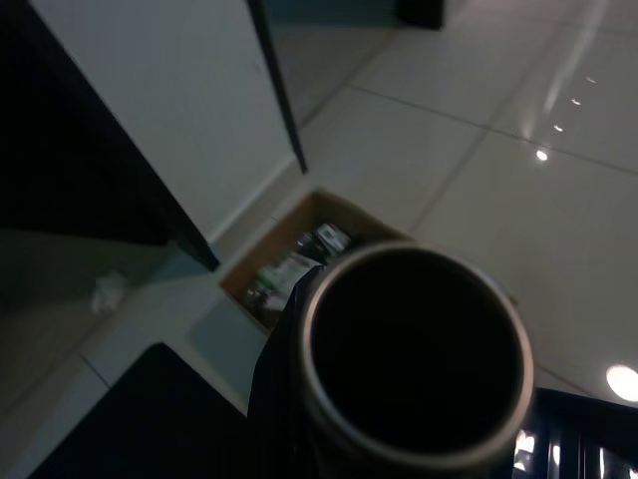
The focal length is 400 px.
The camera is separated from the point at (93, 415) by 649 mm.
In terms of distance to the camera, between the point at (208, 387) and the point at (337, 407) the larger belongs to the point at (208, 387).
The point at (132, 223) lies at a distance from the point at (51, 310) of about 245 mm.
